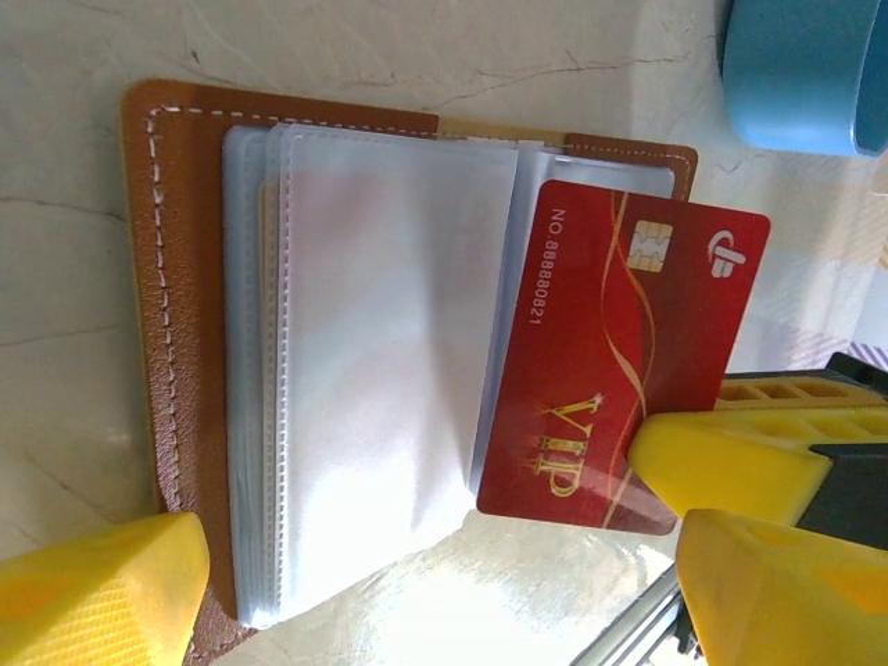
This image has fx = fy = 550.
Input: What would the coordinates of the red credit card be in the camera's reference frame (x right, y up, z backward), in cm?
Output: (4.6, 1.2, -12.4)
